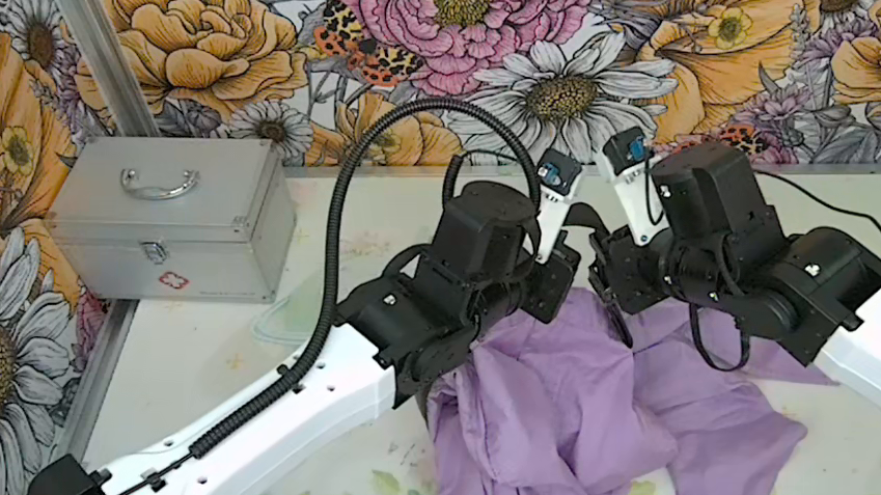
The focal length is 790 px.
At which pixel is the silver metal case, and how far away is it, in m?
(173, 218), 0.970 m
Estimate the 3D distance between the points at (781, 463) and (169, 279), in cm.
80.5
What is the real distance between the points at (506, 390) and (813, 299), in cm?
35.8
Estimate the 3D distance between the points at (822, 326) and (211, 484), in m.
0.381
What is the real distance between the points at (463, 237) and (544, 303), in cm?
15.8
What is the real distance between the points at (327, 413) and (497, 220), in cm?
17.7
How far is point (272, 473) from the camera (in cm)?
48.8
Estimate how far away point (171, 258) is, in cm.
100.5
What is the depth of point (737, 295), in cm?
53.3
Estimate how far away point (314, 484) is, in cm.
92.1
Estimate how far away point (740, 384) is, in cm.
94.5
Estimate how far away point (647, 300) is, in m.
0.675
